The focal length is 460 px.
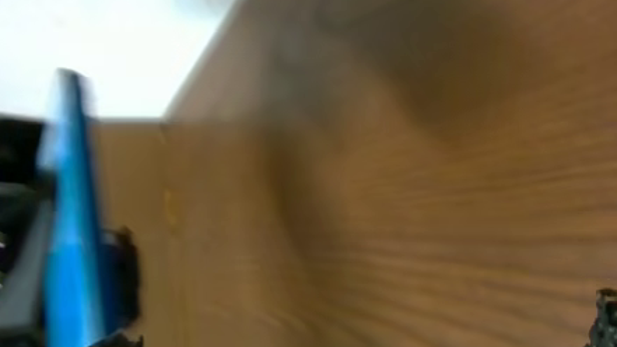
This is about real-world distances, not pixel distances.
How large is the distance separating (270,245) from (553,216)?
12.44 inches

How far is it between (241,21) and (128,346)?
0.448 metres

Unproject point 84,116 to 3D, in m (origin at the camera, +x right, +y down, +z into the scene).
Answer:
(-0.098, -0.025, 0.209)

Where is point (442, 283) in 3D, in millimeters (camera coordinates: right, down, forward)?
(78, 63, 254)

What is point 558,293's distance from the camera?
190mm

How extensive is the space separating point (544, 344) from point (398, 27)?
7.58 inches

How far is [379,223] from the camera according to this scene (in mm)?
302

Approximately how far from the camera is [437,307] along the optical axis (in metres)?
0.258

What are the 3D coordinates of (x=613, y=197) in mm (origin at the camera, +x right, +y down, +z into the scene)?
(120, 10, 168)

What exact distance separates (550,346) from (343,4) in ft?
0.828

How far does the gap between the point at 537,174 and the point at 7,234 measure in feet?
0.828

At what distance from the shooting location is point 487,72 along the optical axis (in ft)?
0.719

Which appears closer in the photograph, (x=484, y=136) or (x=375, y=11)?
(x=484, y=136)

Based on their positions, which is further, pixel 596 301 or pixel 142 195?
pixel 142 195

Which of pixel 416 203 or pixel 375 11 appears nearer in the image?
pixel 416 203

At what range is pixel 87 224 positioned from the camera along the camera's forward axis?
0.623ft

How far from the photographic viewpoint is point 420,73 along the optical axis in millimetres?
260

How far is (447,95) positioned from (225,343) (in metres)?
0.504

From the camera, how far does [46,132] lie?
279 mm

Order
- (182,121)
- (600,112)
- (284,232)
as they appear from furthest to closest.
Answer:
1. (182,121)
2. (284,232)
3. (600,112)

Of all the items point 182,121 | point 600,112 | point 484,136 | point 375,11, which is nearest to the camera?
point 600,112

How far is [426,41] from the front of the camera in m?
0.255

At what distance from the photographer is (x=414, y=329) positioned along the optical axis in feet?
0.910
